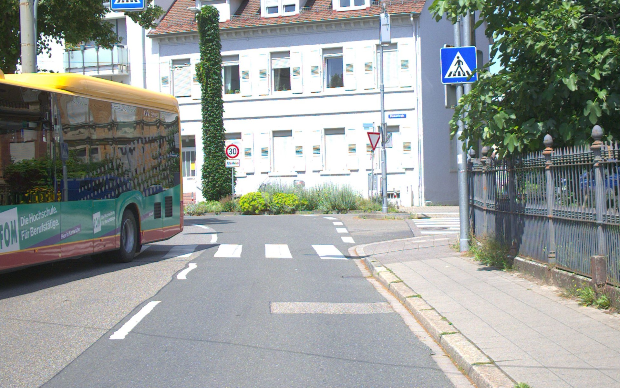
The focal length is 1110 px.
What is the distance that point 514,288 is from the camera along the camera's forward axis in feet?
42.5

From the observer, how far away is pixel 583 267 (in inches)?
469

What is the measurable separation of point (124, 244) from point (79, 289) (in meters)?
4.09

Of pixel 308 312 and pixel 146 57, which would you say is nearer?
pixel 308 312

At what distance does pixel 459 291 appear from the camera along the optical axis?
13.4 m

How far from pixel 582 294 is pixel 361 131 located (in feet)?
124

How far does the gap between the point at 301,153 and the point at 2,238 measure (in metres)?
36.6

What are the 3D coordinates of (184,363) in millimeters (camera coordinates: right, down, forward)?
(-996, 1390, 8915)

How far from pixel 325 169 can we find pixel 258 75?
5.45 m

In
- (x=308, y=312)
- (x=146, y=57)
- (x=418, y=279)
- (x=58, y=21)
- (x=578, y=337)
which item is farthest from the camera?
(x=146, y=57)

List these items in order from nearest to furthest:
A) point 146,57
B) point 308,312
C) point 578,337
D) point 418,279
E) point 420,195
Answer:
point 578,337 → point 308,312 → point 418,279 → point 420,195 → point 146,57

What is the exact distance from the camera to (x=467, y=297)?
493 inches

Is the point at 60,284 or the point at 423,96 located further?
the point at 423,96

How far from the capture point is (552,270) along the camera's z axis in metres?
12.9

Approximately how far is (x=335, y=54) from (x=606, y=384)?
4334 cm

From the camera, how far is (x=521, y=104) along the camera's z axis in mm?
15155

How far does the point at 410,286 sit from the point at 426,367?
5515 mm

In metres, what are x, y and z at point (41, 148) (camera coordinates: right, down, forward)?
(-4.73, -0.73, 19.64)

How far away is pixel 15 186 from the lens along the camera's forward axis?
15489mm

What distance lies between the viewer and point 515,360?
8.42 meters

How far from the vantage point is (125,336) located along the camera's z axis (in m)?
10.3

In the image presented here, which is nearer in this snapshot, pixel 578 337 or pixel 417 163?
pixel 578 337

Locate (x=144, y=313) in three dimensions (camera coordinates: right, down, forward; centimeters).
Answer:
(-176, 132, 1190)
